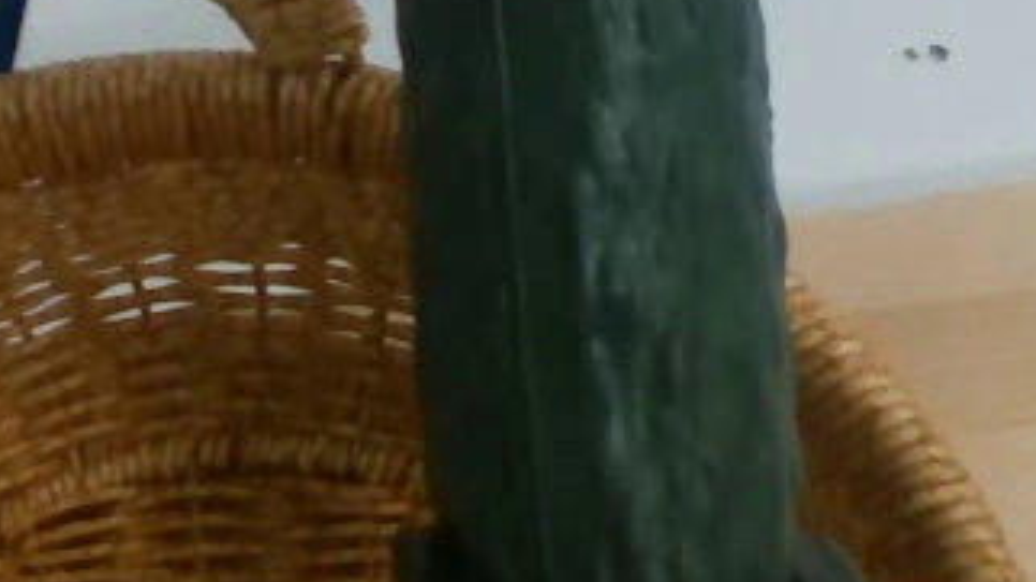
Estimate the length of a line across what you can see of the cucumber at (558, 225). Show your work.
Real span ≈ 3.0 cm
Endpoints: (413, 236), (779, 209)
Span in pixels = √((779 − 413)² + (236 − 209)²) = 367 px
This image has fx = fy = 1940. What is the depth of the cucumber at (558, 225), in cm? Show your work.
Depth = focal length × real span ÷ span in pixels = 1940 × 3.0 ÷ 367 = 15.9 cm
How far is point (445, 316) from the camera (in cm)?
16.2
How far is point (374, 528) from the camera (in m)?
0.34
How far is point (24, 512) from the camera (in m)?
0.35
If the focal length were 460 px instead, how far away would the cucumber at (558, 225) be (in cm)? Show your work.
Depth = focal length × real span ÷ span in pixels = 460 × 3.0 ÷ 367 = 3.8 cm
